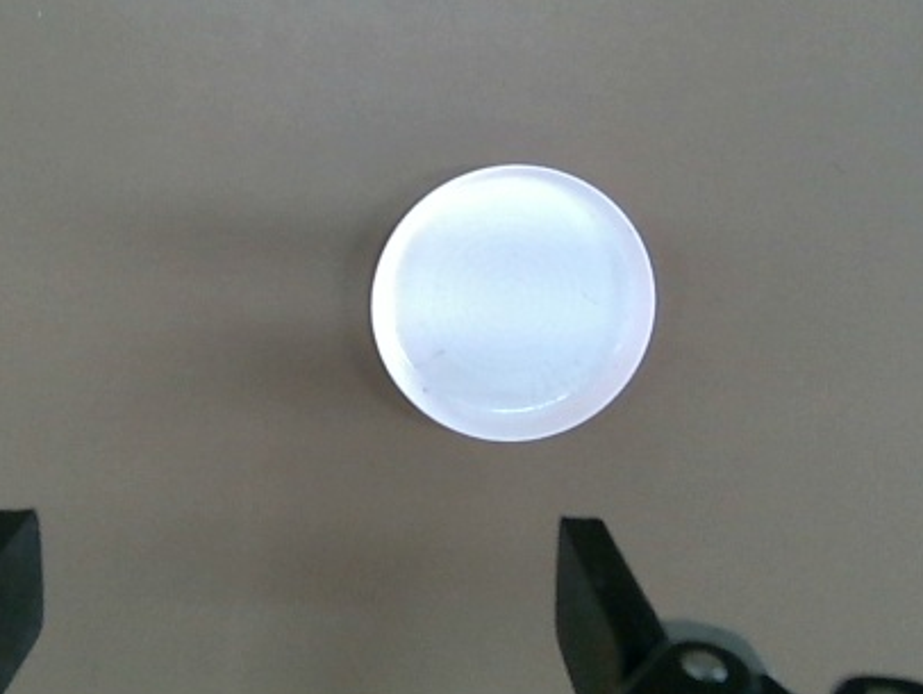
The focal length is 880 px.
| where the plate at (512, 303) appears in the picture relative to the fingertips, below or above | above |
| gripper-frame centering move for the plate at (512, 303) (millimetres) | 114 to the right, 47 down |
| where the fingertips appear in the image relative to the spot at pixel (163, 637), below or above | above |
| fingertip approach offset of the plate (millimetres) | 422 |
